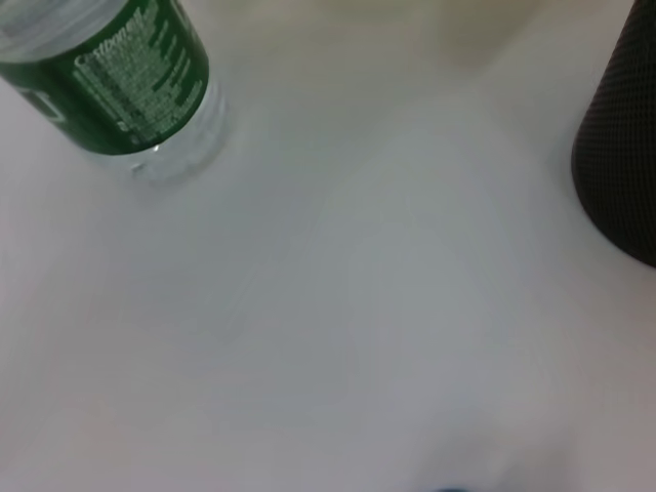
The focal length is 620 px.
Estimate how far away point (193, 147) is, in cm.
22.5
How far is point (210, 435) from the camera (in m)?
0.202
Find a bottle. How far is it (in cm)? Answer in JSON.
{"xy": [115, 71], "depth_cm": 17.9}
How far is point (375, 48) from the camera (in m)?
0.244
